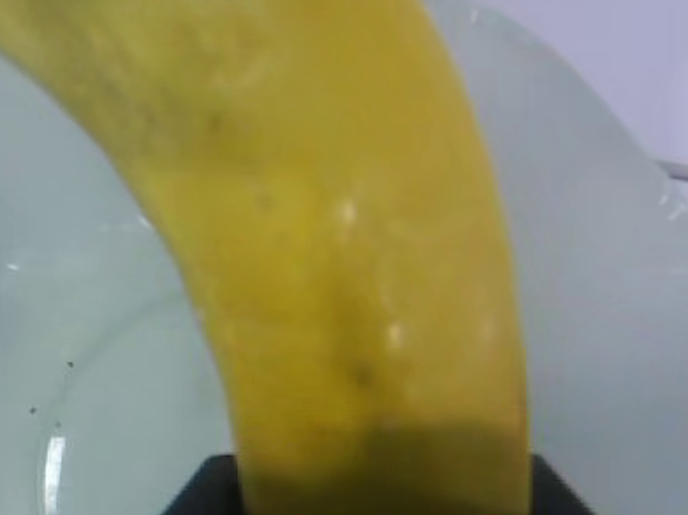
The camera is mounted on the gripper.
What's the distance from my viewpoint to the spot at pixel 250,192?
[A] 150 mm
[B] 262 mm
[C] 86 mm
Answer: C
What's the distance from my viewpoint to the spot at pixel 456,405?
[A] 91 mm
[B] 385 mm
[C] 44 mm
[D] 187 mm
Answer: A
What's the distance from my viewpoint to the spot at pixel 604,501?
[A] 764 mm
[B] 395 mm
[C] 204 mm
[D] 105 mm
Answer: C
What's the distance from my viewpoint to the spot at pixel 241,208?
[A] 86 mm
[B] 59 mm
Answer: A
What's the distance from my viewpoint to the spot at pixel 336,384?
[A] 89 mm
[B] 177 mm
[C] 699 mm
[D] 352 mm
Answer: A
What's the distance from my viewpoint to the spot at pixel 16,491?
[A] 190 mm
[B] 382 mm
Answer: A
